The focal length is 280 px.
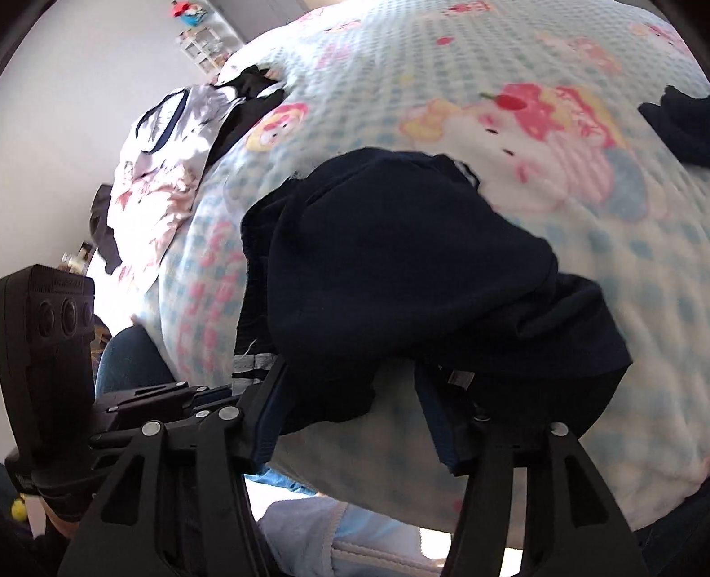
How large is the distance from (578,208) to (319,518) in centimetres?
35.6

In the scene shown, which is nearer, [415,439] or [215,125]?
[415,439]

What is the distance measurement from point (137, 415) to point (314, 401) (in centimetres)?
11.1

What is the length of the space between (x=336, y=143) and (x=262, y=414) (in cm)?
25.2

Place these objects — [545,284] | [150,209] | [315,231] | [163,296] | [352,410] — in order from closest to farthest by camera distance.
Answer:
[545,284] → [315,231] → [352,410] → [163,296] → [150,209]

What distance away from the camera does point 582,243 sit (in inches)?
4.49

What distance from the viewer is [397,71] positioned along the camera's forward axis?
287mm

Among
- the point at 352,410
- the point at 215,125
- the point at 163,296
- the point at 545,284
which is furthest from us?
the point at 215,125

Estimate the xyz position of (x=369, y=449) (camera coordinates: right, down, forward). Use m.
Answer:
(0.008, 0.088, 0.133)

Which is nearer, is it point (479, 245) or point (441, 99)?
point (479, 245)

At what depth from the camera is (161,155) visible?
13.88 inches

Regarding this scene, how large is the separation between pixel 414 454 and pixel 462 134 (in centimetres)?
23.2

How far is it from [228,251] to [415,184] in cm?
19.6

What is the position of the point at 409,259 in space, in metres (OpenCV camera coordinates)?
(0.020, -0.010, 0.098)

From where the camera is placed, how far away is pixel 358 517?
8.60 inches

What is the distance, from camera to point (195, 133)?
0.369 meters

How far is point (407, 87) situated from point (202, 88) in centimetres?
39.8

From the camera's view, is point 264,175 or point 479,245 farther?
point 264,175

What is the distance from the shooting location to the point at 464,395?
86 millimetres

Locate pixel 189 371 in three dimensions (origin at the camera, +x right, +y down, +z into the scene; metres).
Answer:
(-0.149, 0.075, 0.209)

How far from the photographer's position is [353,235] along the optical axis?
0.348 ft

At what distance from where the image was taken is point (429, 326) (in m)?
0.086

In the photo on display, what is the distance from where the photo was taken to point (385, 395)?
139mm
